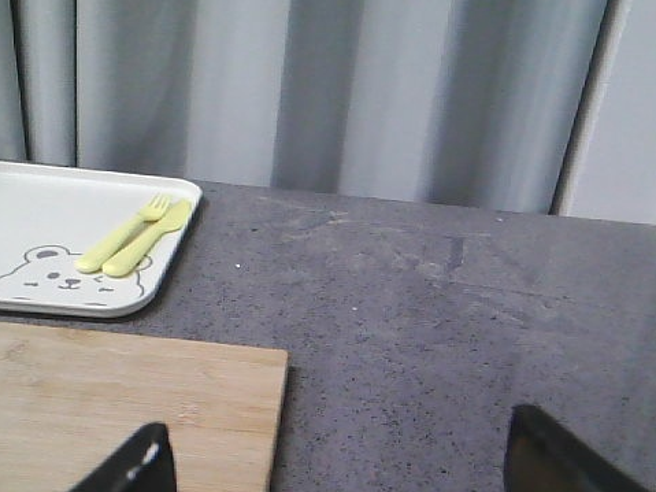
Which side of the fingers is the wooden cutting board at (13, 409) on, and how far over in centimeters? Spell it out.
left by nineteen centimetres
Report the distance the wooden cutting board at (13, 409) lies ahead of the fingertips along the gripper's heading. Give it in centimeters. Spell it out.
twenty-four centimetres
